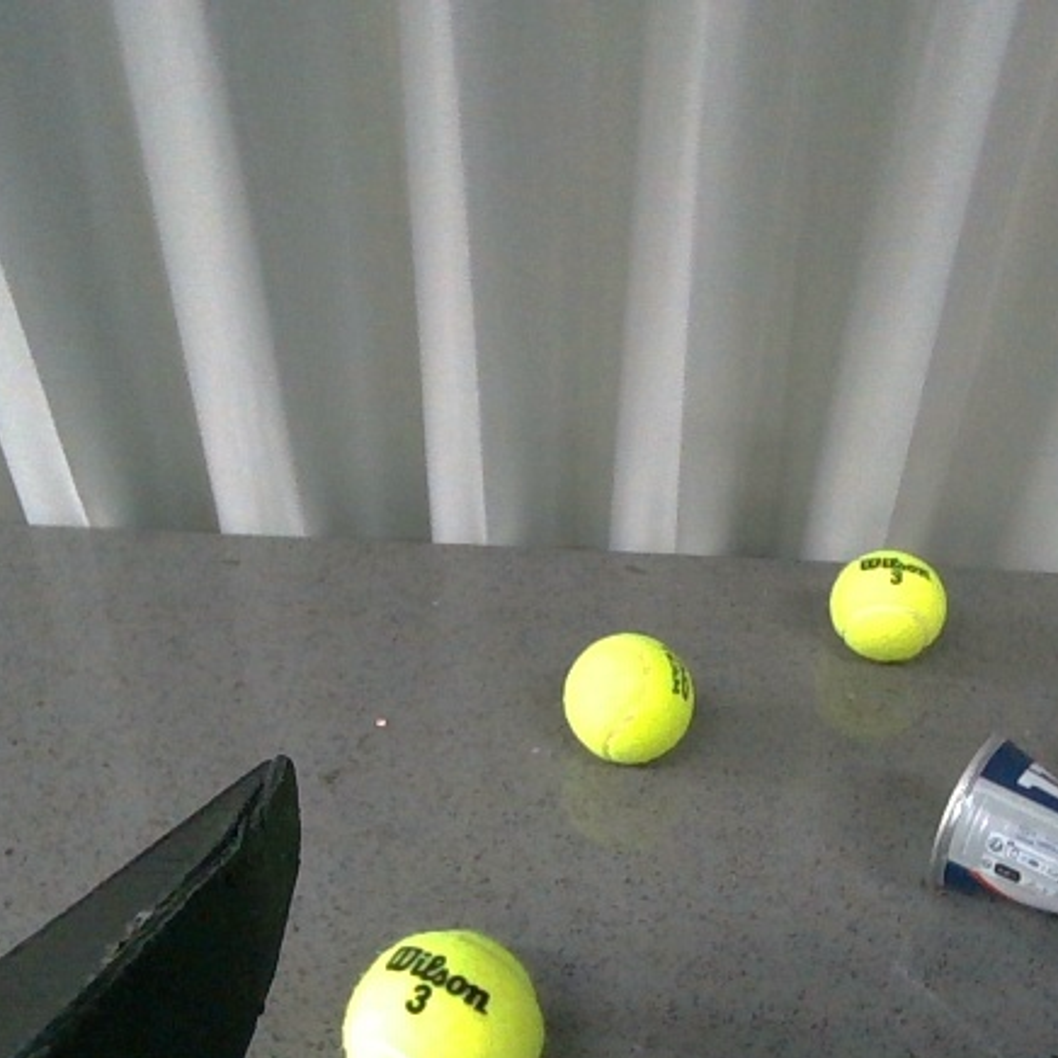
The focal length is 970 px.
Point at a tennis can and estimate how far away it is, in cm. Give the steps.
Position in the image: (1017, 833)
Endpoints: (1014, 902), (1047, 770)
Size in pixels = √((1047 - 1014)² + (902 - 770)²) = 136 px
Physical size ≈ 5.9 cm
Depth = focal length · physical size / size in pixels = 970 · 5.9 / 136 = 42.1 cm
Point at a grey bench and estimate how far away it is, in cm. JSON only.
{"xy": [115, 656], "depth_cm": 56.7}
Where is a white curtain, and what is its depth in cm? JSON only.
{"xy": [552, 243], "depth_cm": 60.5}
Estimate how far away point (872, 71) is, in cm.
55.0
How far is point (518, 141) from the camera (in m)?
0.56
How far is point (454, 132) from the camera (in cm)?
55.0
